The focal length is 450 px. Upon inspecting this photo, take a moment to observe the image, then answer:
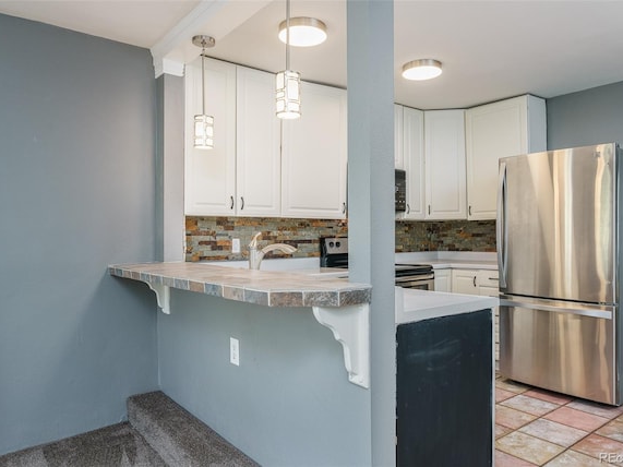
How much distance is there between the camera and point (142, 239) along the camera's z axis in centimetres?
268

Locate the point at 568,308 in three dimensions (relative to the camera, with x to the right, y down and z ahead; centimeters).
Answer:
(177, 51, 307)

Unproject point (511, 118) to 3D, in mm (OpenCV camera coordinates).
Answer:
(1746, -1006, 3922)

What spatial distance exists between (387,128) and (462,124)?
3251 mm

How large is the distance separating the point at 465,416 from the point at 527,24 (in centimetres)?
215

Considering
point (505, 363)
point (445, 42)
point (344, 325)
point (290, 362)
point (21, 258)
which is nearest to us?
point (344, 325)

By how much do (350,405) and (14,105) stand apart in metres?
2.20

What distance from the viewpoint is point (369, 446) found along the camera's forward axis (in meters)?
1.35

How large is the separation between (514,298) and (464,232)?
4.83ft

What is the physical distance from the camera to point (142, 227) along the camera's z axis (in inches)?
105

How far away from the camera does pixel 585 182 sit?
9.84 feet

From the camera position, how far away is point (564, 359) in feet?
10.2

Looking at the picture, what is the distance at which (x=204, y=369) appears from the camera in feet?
7.39

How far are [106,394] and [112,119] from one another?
1552 mm

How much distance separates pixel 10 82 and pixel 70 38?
0.39 metres

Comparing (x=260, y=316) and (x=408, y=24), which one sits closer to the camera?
(x=260, y=316)

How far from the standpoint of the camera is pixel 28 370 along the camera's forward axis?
235 cm

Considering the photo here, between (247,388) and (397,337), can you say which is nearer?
(397,337)

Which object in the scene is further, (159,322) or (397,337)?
(159,322)

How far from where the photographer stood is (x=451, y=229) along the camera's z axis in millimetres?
4884

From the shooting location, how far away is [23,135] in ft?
7.66

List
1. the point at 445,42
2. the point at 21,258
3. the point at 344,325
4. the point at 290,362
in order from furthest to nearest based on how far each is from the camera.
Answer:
1. the point at 445,42
2. the point at 21,258
3. the point at 290,362
4. the point at 344,325

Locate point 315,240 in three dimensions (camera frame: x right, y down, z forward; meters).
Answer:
(0.04, 0.06, 3.91)
